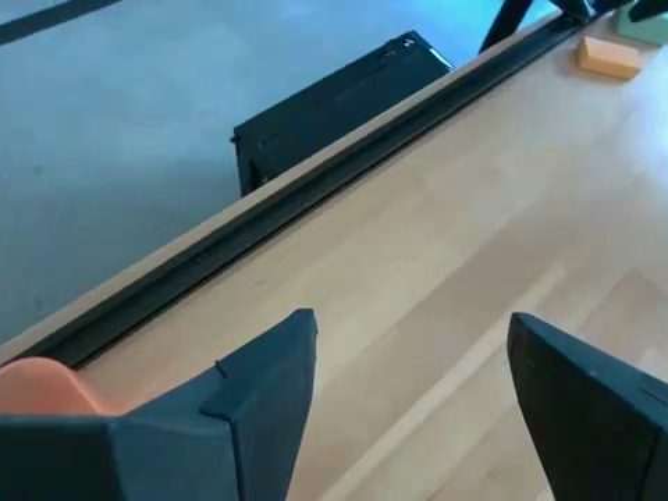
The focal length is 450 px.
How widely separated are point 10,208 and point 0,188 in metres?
0.06

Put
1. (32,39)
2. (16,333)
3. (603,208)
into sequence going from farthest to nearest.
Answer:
(32,39), (16,333), (603,208)

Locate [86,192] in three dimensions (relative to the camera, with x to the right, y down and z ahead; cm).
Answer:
(-61.7, -14.5, 117.9)

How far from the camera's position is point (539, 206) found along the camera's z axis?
0.37 meters

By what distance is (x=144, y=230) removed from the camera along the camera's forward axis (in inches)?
45.71

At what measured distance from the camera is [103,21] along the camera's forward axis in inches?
56.26

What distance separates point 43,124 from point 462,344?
4.341ft

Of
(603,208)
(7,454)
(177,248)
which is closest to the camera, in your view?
(7,454)

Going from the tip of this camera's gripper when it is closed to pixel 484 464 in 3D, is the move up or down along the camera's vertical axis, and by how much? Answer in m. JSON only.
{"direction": "down", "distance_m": 0.114}

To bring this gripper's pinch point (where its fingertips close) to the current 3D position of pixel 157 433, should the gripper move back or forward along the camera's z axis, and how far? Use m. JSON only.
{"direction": "back", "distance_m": 0.064}

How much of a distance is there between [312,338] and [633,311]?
13.45 inches

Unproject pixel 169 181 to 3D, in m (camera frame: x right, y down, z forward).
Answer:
(-0.432, -0.182, 1.228)

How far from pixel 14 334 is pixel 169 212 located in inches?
16.61

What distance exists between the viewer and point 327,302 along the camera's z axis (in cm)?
30.6

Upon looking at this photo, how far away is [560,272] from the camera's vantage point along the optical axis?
344 mm

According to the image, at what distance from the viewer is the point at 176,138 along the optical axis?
1.29 metres

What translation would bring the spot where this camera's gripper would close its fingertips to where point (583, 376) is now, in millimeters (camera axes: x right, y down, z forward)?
(21, 0, -38)

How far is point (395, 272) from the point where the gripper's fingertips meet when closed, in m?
0.22

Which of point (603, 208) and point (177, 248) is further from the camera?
point (603, 208)

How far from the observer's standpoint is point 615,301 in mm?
340

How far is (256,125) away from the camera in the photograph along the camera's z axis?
2.716ft

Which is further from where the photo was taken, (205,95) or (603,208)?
(205,95)

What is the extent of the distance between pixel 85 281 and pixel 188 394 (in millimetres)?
1160

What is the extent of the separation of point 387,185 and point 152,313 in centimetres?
19.1

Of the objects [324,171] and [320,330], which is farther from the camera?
[324,171]

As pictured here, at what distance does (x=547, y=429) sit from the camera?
0.268 ft

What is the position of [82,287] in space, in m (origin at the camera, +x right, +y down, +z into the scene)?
(-0.575, 0.085, 1.080)
